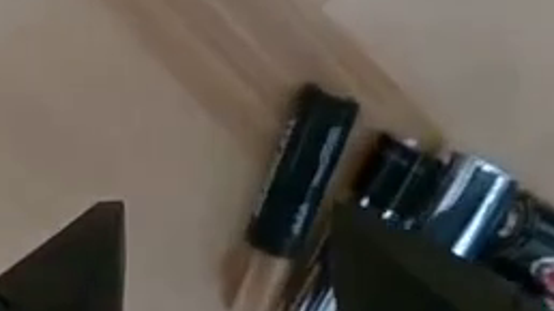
Q1. What's the distance from my viewpoint to the spot at [84, 187]? Report lengths in inches.
A1. 4.9

Q2. Which object, the spot at [129, 299] or the spot at [449, 303], has more distance to the camera?
A2. spot at [129, 299]

Q3. Please report the distance between the lens and the spot at [522, 97]. Report lengths in inches.
A3. 5.3

